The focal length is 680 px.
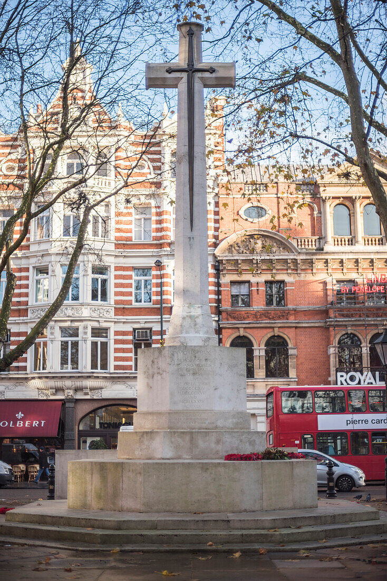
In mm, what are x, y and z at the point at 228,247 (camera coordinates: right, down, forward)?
(2005, -2457, 39000)

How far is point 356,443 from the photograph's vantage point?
30.2m

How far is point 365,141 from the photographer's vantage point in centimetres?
1492

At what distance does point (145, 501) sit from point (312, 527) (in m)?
2.61

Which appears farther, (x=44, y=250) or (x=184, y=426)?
(x=44, y=250)

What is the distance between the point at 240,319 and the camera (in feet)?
126

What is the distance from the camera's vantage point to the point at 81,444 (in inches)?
1491

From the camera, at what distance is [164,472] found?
10.8 m

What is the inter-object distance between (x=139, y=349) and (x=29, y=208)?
273 inches

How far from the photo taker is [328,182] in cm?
3897

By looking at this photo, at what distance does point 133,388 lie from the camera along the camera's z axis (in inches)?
1464

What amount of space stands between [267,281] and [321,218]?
486 cm

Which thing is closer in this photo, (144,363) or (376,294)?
(144,363)

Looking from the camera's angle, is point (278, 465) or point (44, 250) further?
point (44, 250)

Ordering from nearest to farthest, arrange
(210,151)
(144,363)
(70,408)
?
(144,363)
(210,151)
(70,408)

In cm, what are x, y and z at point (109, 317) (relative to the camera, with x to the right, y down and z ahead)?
(-464, 147, 3766)

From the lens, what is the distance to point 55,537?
10.1 m

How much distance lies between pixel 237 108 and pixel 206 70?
354 centimetres

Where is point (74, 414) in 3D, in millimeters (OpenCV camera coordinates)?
(-6478, 6736, 37000)

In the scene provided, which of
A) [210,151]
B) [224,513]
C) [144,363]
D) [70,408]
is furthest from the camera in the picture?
[70,408]

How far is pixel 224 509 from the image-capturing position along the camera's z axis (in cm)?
1080

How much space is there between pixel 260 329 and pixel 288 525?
92.6 feet

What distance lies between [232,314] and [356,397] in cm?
1049
